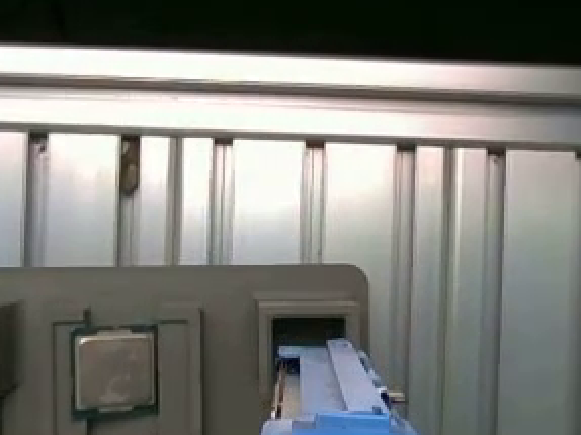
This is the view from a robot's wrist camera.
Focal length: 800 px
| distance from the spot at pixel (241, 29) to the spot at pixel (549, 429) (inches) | 38.3 |
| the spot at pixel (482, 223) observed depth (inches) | 13.9 |
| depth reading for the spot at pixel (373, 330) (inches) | 13.8 |
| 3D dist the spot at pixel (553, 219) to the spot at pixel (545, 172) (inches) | 0.8 |
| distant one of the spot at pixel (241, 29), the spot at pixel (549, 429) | spot at pixel (241, 29) |
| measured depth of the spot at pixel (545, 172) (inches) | 14.0 |
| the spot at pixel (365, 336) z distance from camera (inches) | 13.4 |
